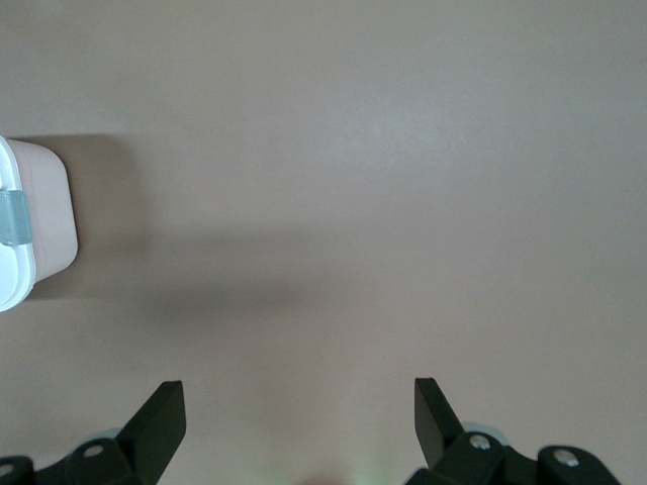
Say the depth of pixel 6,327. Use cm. 65.1 centimeters
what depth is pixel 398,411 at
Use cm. 66.4 centimeters
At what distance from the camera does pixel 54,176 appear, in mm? 560 millimeters
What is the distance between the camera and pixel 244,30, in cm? 56.0 centimeters
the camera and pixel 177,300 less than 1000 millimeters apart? yes
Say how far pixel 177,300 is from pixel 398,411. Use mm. 415 millimeters
